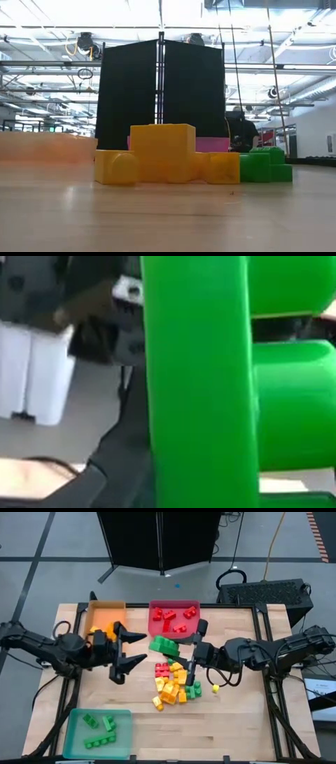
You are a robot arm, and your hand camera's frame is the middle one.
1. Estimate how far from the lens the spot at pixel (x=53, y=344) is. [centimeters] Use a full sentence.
In this image, the depth of the spot at pixel (x=53, y=344) is roughly 219.8 centimeters.
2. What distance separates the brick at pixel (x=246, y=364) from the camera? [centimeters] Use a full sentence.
The brick at pixel (x=246, y=364) sits 7.8 centimeters from the camera.
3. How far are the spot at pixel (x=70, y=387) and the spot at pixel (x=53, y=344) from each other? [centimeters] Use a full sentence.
The vector from the spot at pixel (x=70, y=387) to the spot at pixel (x=53, y=344) has a length of 67.1 centimeters.
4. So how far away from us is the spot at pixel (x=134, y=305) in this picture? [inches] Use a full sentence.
The camera sees the spot at pixel (x=134, y=305) at a depth of 8.6 inches.
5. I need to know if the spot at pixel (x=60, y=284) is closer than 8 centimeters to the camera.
Nope.
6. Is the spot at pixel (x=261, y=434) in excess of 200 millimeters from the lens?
Nope.
